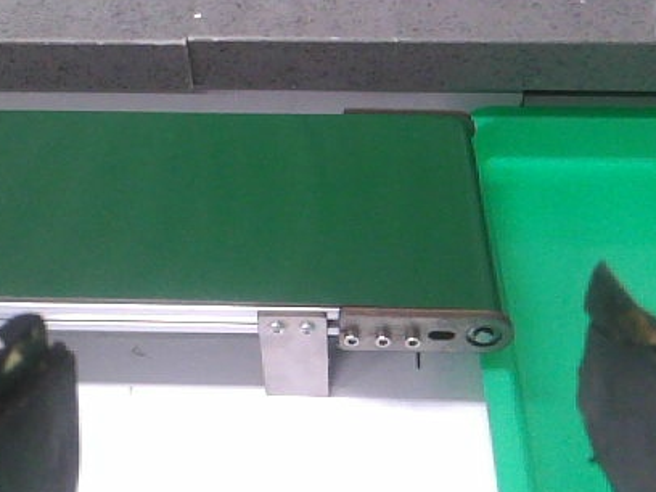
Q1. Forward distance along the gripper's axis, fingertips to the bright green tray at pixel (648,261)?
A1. Around 33.0 cm

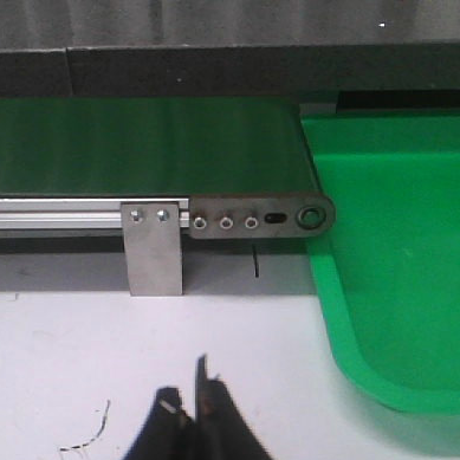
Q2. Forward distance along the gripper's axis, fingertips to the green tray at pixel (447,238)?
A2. Around 29.1 cm

